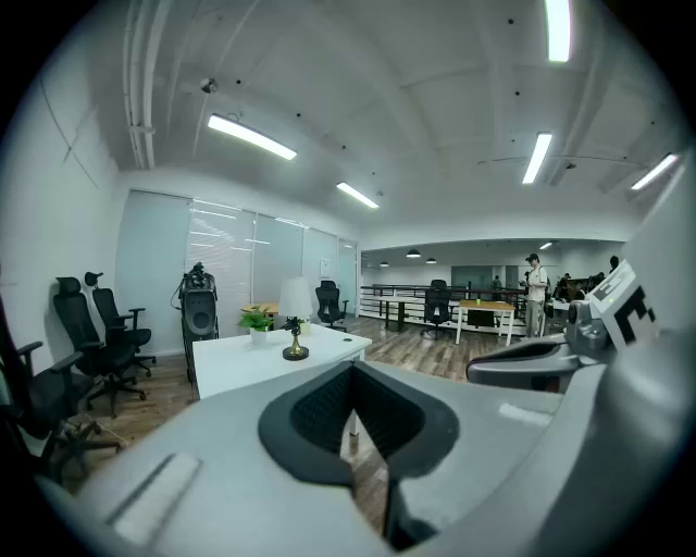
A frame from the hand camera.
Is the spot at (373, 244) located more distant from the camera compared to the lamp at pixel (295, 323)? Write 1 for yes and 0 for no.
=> 1
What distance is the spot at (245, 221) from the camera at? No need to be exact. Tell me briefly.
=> The spot at (245, 221) sits 244 centimeters from the camera.
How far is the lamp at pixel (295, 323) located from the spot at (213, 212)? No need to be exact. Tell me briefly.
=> The lamp at pixel (295, 323) and the spot at (213, 212) are 263 centimeters apart.
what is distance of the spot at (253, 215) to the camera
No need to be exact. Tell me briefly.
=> The z-distance from the camera to the spot at (253, 215) is 255 centimeters.
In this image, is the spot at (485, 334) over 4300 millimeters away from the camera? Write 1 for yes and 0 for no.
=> 0
